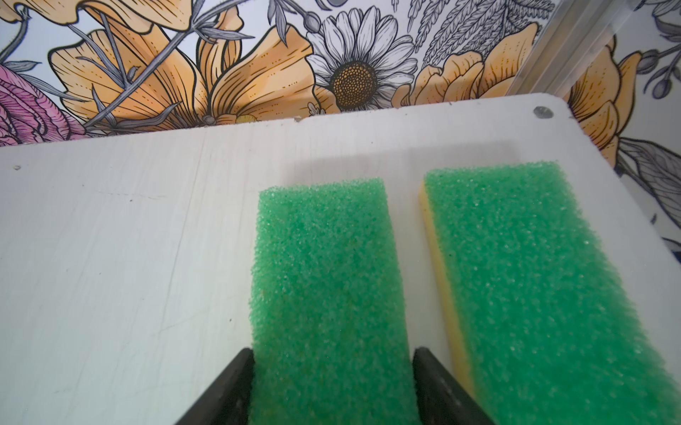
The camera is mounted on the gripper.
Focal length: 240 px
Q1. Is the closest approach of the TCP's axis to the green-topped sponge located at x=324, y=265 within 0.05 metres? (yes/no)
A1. Yes.

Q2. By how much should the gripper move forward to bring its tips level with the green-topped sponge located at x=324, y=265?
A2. It's 0.024 metres.

